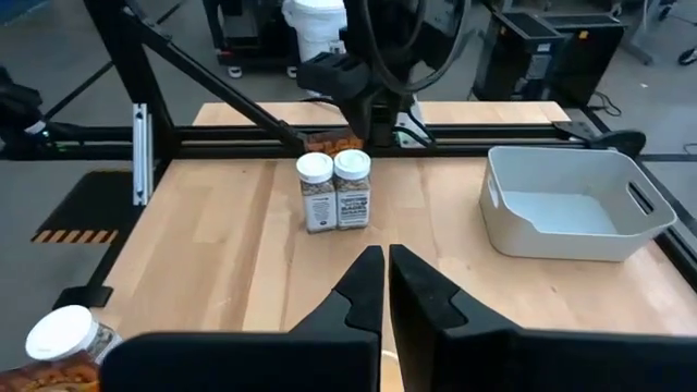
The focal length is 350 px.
Query: Should a hand pushing the white cap at (61, 335) toward the gripper rest on its right side, camera's view?
Result: No
Query: Leave the leftmost of the two items and take the other. Which one gets taken, the white cap at (61, 335) or the white-capped spice jar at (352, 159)?
Result: The white-capped spice jar
